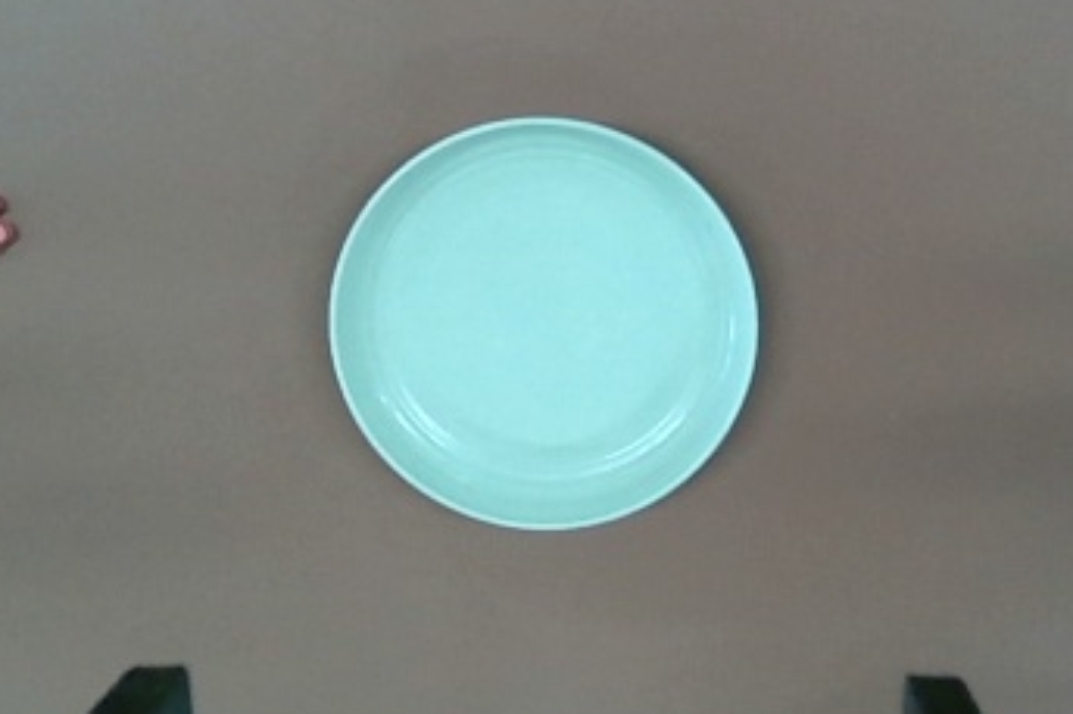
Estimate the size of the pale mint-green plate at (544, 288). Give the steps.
Physical span ≈ 19.8 cm
Edge pixels: (332, 324), (756, 324)
Span in the image = 756 - 332 = 424 px
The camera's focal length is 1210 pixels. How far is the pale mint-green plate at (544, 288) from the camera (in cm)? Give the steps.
Depth = focal length · physical span / span in the image = 1210 · 19.8 / 424 = 56.5 cm
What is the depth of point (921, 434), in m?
0.594
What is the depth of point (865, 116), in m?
0.562
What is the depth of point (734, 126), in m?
0.564
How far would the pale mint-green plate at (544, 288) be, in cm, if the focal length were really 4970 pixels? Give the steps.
Depth = focal length · physical span / span in the image = 4970 · 19.8 / 424 = 232.1 cm
